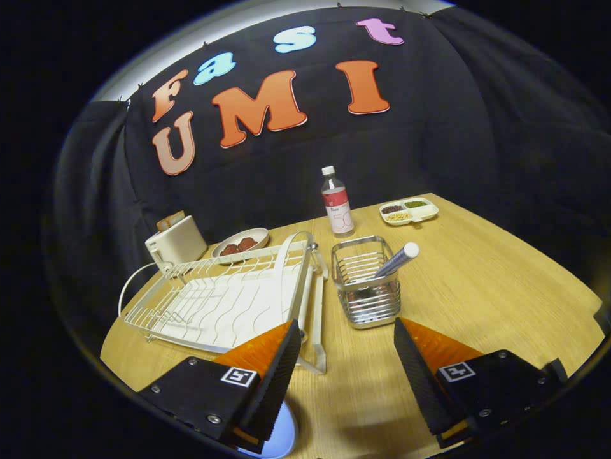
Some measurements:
- With the white dish rack seen at (228,299) as zero, what's the depth of the surface at (265,114)?
- 28 centimetres, approximately.
- Is the spoon seen at (397,261) nearer to the point the photo was taken from than the surface at (377,108)? Answer yes or no.
- yes
- Range to the surface at (401,371)?
- Maybe 14 centimetres.
- Tell me the distance between the white dish rack seen at (228,299) and the spoon seen at (397,261).
- That's roughly 33 centimetres.
- What's the camera's distance to the white toaster seen at (175,242)?
- Maybe 56 centimetres.
- How far is the surface at (377,108) from the white toaster seen at (175,242)?
- It's about 82 centimetres.
- How far is the surface at (429,230) from me, looking through this camera?
- Roughly 39 centimetres.
